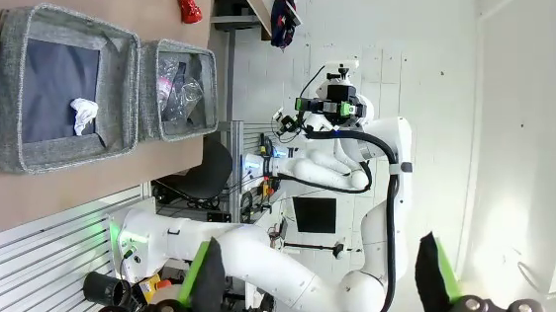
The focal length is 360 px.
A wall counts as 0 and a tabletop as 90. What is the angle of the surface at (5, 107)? About 2°
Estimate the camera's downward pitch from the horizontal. About 12°
